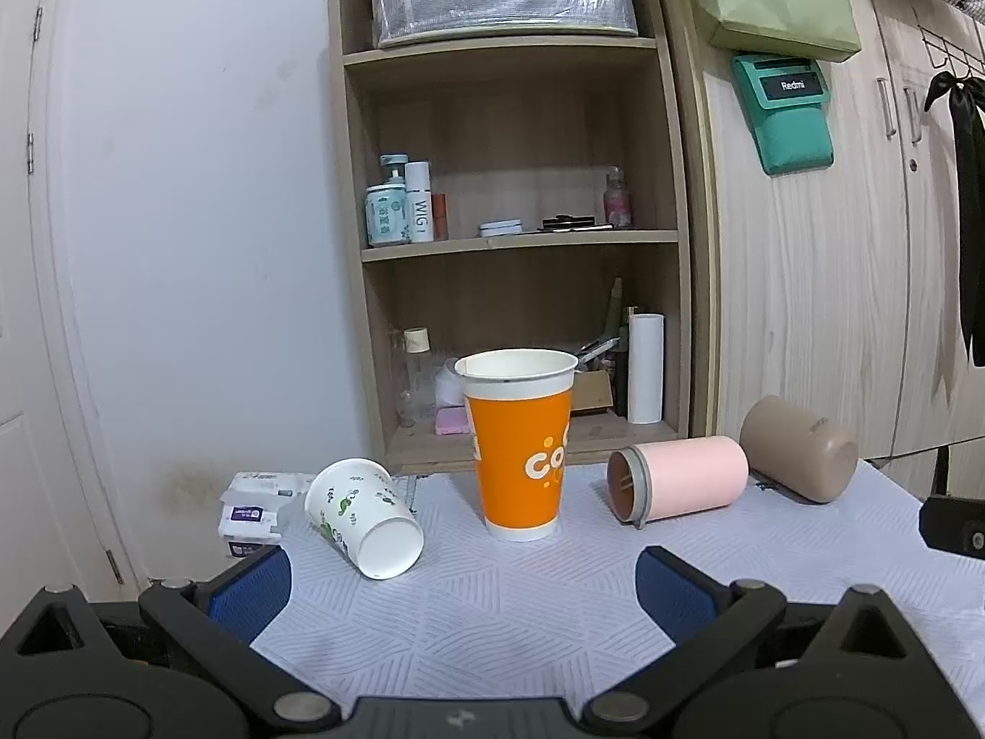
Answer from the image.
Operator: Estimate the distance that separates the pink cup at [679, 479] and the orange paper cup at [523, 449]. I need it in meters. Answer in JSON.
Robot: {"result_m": 0.130}
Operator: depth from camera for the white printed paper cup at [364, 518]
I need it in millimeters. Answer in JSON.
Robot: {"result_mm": 366}
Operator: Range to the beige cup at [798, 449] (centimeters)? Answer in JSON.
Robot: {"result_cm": 40.1}
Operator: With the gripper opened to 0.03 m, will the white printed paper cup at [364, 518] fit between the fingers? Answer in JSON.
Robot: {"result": false}
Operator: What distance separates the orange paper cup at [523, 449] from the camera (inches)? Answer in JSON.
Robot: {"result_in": 15.0}
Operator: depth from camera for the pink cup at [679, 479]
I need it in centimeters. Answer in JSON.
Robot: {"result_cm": 39.6}
